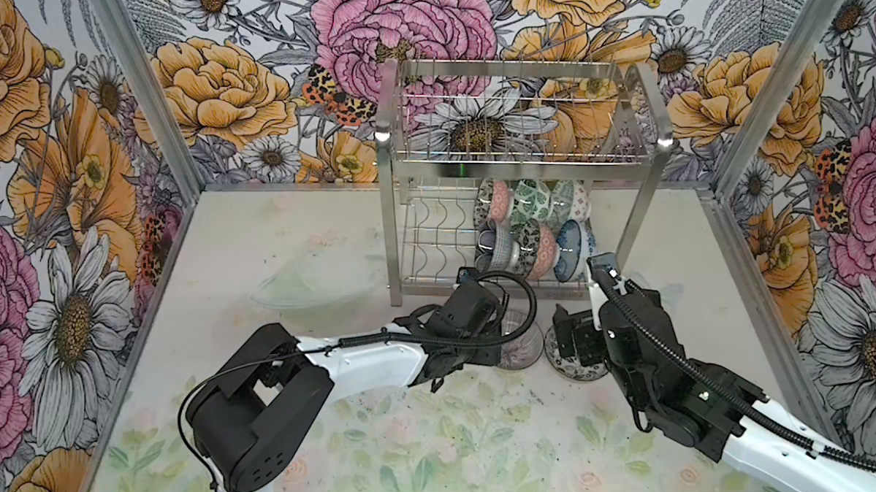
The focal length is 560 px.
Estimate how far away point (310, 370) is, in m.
0.50
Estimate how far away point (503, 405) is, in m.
0.92
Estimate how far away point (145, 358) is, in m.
0.96
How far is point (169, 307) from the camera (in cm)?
102.8
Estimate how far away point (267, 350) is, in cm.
51.2
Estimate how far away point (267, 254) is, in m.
1.11
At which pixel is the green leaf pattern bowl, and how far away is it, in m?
(530, 195), 1.128 m
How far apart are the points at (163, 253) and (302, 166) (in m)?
0.34
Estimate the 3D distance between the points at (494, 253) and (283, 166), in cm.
54.0
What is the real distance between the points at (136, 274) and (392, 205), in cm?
54.5
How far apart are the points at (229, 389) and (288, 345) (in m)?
0.06
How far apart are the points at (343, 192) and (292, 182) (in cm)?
12.0
